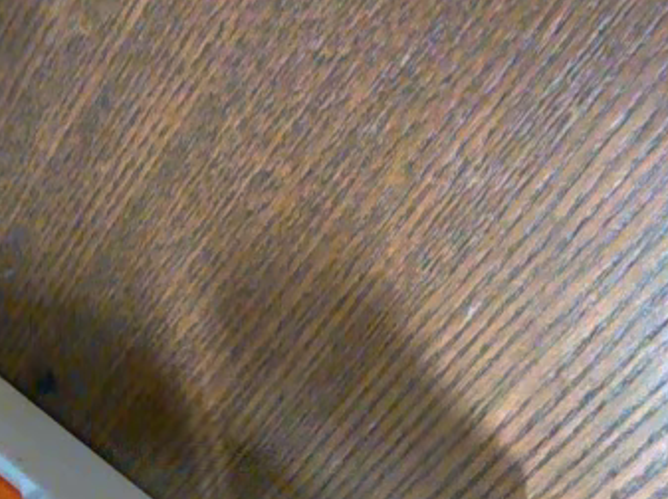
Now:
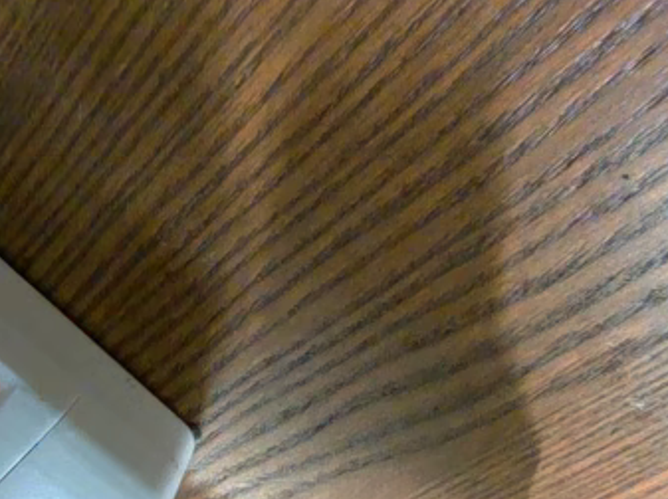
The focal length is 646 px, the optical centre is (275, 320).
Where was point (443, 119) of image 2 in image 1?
[638, 440]
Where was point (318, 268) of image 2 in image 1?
out of view
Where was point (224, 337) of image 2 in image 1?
out of view
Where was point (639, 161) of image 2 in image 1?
out of view
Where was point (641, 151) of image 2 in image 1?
out of view
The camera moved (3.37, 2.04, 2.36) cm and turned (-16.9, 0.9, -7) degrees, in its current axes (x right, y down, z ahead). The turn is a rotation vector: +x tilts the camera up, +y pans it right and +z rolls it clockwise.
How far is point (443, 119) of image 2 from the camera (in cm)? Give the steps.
Match in image 1: (638, 440)
Lens distortion: small
Without the rotation = (638, 440) rotated by (16.9, -0.9, 7) degrees = (612, 290)
Parallax in y = 290 − 119 = 171 px
Pixels from centre = 290 − 320 = -30 px
Depth = (focal length × move down − pixels from centre × move ahead) / parallax = (646 × 2.04 − (-30) × 2.36) / 171 = (1317.84 − (-70.8)) / 171 = 1388.64 / 171 = 8.1 cm
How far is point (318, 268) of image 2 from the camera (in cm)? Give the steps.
Match in image 1: out of view, so can't triangulate
Depth by eye ≈ 9.3 cm
